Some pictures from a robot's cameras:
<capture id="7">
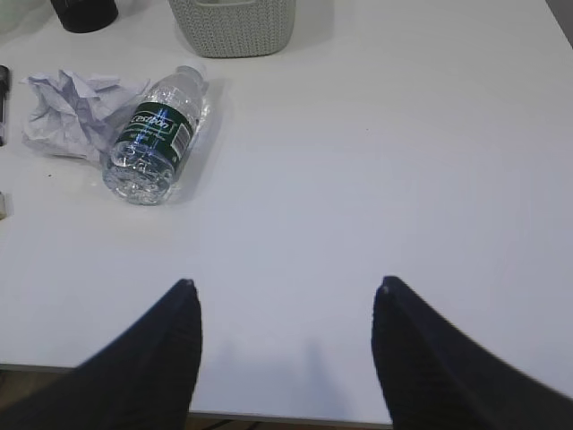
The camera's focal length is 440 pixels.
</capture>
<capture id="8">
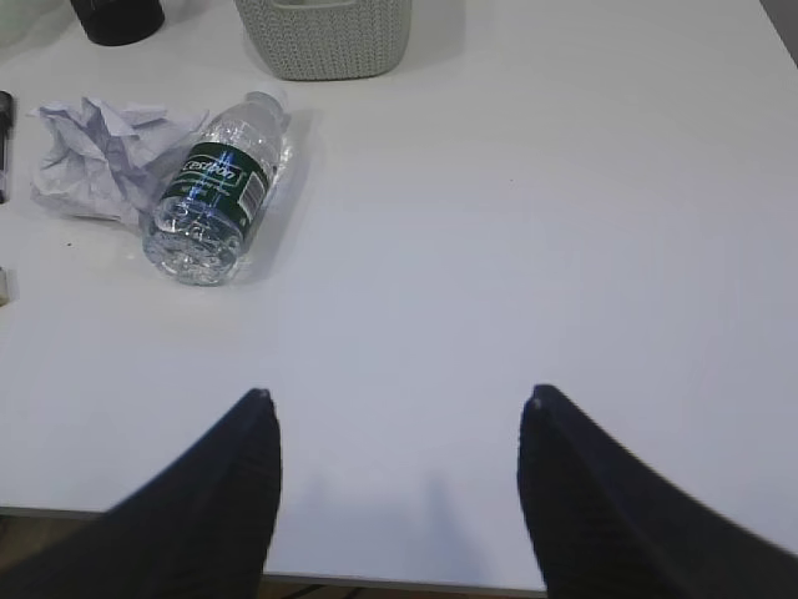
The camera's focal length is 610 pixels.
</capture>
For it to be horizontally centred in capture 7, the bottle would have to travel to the right.
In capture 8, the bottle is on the left.
